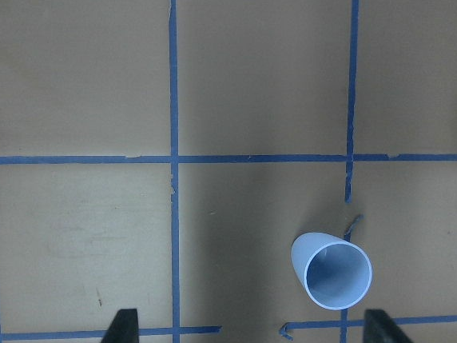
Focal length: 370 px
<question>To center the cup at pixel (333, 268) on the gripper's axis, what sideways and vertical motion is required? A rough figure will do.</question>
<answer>14 cm right and 9 cm down</answer>
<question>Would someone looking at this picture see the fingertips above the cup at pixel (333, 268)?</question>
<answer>no</answer>
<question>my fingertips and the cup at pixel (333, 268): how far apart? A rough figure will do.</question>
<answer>about 37 cm</answer>
